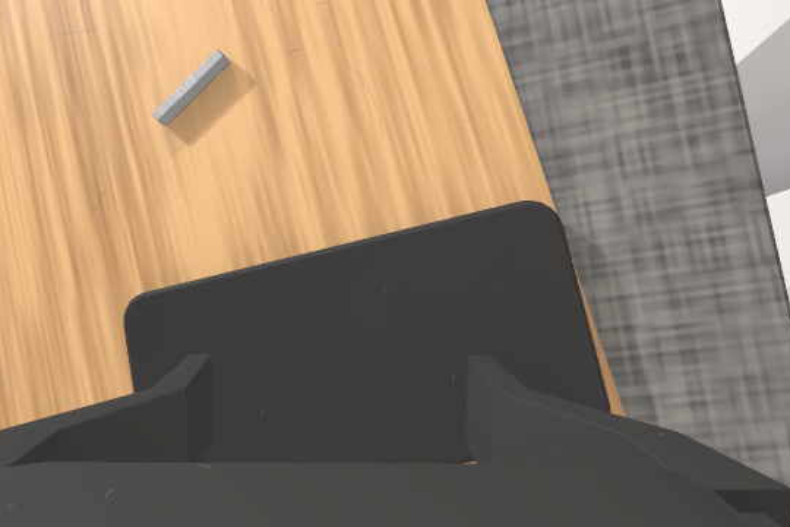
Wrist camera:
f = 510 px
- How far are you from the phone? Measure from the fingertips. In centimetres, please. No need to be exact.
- 3 cm.
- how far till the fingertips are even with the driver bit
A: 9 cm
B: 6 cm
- B
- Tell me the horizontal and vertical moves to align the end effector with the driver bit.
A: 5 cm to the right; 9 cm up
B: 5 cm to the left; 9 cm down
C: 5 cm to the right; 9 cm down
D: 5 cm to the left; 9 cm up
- D
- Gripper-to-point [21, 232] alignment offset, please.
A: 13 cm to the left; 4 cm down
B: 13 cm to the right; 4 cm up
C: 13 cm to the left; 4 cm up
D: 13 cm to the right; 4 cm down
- C
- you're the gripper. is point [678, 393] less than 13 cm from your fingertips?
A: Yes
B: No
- A
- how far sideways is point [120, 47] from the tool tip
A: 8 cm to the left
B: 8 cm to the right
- A
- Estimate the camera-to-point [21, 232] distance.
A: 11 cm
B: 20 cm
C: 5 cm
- B
